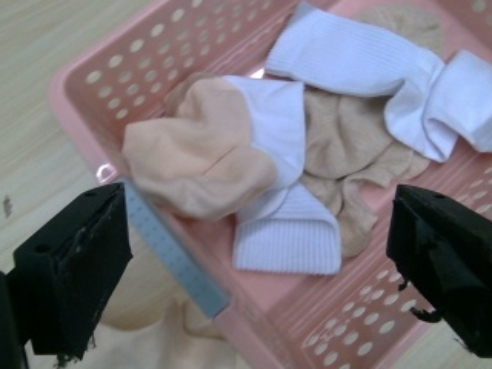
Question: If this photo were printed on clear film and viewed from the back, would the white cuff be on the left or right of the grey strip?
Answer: Left

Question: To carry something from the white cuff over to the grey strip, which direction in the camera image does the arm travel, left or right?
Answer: Left

